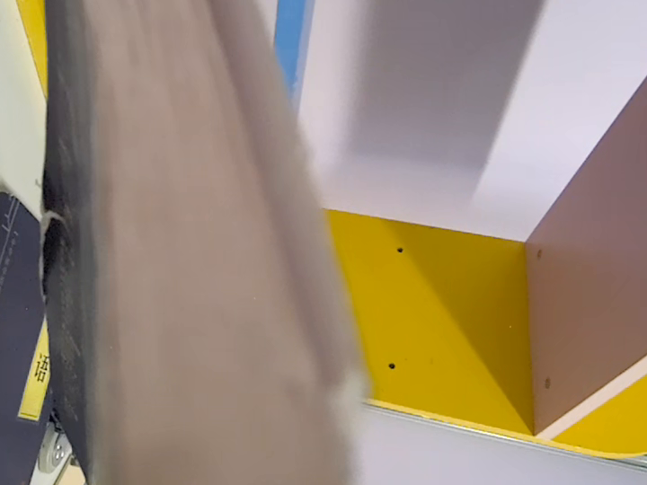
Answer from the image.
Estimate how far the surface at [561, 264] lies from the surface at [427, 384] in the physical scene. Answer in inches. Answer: 6.1 in
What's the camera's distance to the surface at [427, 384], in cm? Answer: 62.4 cm
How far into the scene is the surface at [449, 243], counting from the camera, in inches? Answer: 27.7 in
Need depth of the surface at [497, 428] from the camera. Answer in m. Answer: 0.611 m
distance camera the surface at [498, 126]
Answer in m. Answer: 0.753 m
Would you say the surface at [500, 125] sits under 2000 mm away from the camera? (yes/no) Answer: yes
